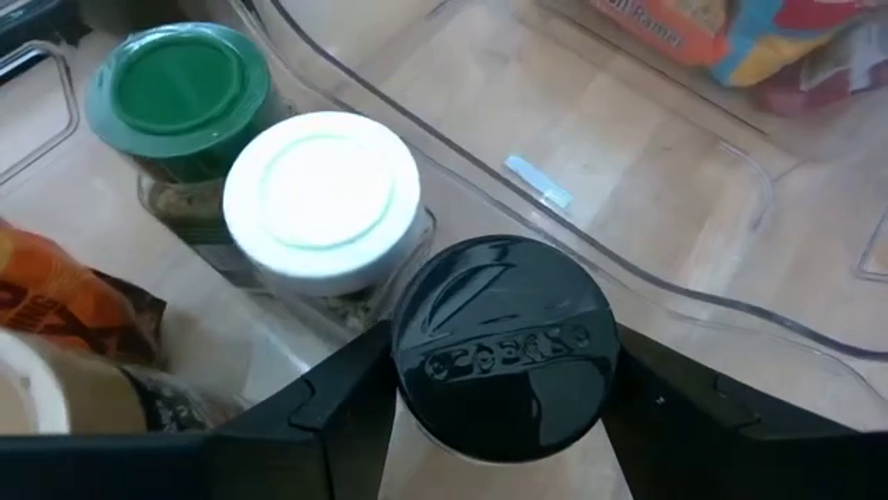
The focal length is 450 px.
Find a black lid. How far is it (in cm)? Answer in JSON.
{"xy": [502, 346], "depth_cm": 8.2}
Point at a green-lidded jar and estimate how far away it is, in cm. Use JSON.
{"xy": [176, 90], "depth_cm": 11.2}
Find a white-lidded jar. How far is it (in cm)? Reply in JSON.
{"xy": [322, 195], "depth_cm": 10.3}
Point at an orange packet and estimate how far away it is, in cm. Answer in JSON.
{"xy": [52, 300], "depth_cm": 13.0}
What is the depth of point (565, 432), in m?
0.078
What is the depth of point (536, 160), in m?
0.242
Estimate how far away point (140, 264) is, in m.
0.210
